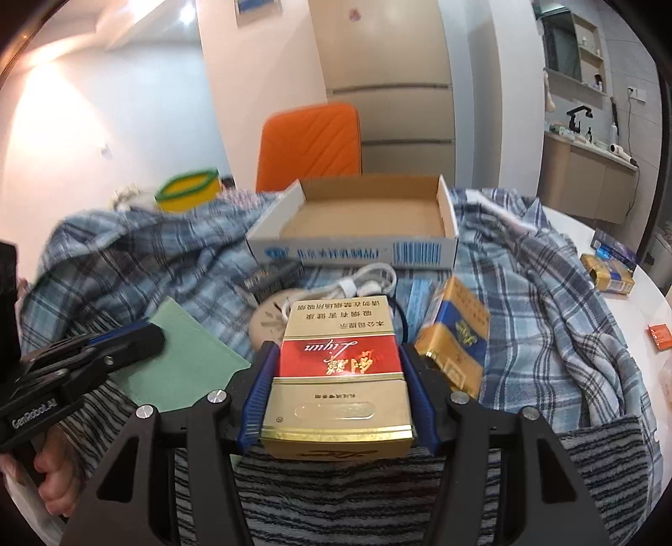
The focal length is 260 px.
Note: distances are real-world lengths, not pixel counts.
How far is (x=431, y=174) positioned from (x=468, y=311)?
1014 mm

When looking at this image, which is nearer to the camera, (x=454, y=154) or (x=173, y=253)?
(x=173, y=253)

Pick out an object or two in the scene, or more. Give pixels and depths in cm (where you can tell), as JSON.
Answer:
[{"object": "orange chair", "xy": [311, 147], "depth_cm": 64.3}, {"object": "small black box", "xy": [273, 276], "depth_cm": 24.8}, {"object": "green sleeve", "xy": [185, 360]}, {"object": "open cardboard box", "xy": [356, 253], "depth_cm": 26.8}, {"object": "blue-gold pack", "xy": [458, 335], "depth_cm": 15.1}, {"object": "white cable", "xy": [366, 282]}]

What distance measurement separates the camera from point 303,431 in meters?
0.08

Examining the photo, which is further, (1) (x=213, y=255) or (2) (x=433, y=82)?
(2) (x=433, y=82)

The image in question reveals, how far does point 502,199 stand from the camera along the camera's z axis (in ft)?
1.19

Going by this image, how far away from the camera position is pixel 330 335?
11.7cm

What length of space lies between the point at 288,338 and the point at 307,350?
0.01m

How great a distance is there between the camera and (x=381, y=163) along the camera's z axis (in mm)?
1019

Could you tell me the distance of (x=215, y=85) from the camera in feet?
4.15

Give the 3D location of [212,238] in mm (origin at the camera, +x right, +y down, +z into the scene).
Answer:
(-178, -62, 341)

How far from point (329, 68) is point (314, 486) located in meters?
1.18

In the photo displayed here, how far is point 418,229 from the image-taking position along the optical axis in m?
0.32

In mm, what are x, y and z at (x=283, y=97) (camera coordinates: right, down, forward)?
(-324, -1151, 1303)

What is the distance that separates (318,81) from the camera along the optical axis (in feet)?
3.95

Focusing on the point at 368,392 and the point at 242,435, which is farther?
the point at 368,392

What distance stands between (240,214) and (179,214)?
0.11m

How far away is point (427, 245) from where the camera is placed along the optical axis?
23.9cm
